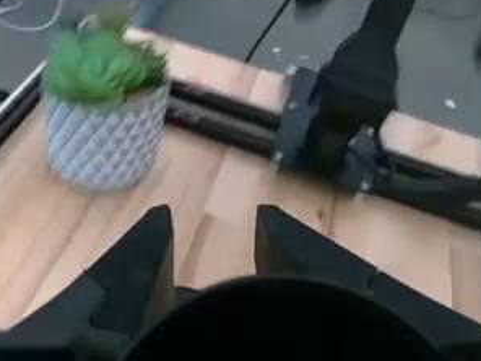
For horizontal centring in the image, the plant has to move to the right.
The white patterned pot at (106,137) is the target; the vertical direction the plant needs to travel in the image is down.
